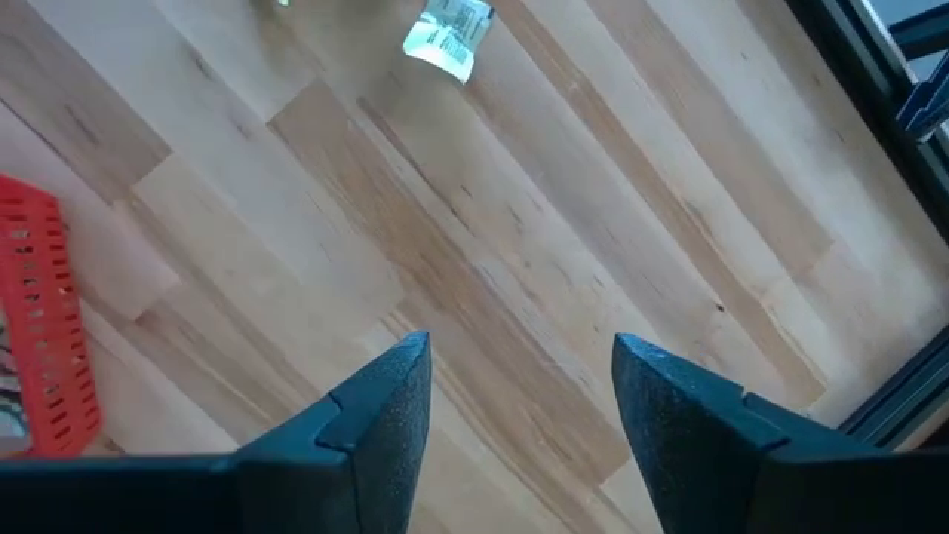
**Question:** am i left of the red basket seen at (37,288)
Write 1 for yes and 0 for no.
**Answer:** 0

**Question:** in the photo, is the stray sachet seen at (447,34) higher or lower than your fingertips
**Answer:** Higher

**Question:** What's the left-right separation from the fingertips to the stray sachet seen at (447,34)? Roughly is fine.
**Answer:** 0.03 m left

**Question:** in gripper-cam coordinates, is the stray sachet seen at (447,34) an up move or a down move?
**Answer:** Up

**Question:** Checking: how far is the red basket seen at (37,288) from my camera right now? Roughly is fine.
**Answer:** 0.22 m

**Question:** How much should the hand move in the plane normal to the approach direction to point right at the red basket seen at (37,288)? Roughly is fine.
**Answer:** 0.21 m left and 0.03 m down

